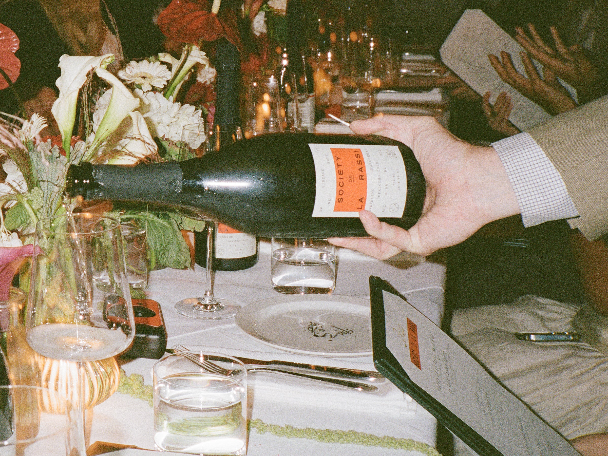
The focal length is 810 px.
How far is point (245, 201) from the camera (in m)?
0.817
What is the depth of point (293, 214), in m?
0.797
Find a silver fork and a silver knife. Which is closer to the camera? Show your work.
Silver fork: pixel (229, 372), depth ≈ 60.6 cm
Silver knife: pixel (315, 369), depth ≈ 69.3 cm
Depths: 60.6 < 69.3
Closer: silver fork
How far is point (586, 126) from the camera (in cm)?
81.2
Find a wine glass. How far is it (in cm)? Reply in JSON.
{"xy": [208, 298], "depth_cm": 89.3}
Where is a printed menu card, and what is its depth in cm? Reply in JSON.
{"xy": [454, 382], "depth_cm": 63.0}
